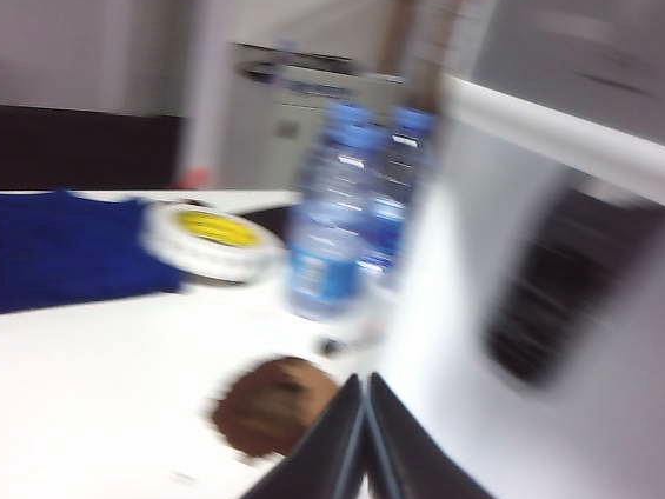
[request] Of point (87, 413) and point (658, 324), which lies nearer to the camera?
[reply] Going with point (658, 324).
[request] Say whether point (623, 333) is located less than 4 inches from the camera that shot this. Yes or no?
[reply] No.
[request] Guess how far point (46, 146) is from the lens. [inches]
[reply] Its depth is about 96 inches.
